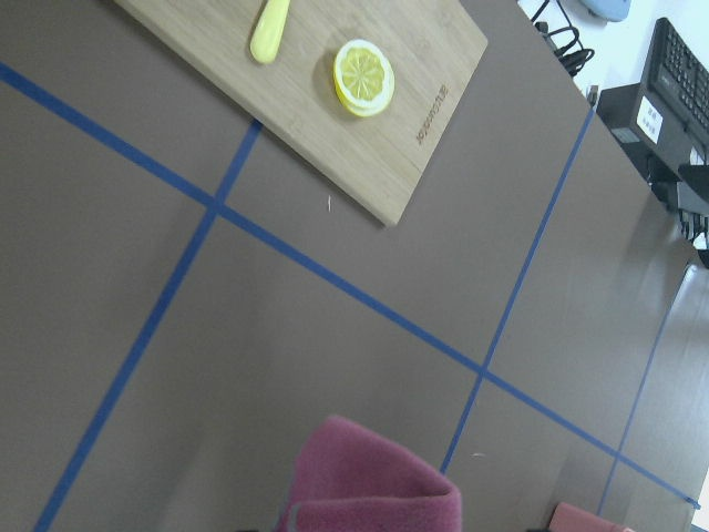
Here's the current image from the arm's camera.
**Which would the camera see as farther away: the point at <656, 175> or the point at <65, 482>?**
The point at <656, 175>

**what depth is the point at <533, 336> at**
Around 69.5cm

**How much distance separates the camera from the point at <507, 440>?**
Around 68.5cm

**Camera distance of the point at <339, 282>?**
Around 50.8cm

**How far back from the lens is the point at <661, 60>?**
Around 96.9cm

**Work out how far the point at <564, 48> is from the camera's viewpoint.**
Around 74.8cm

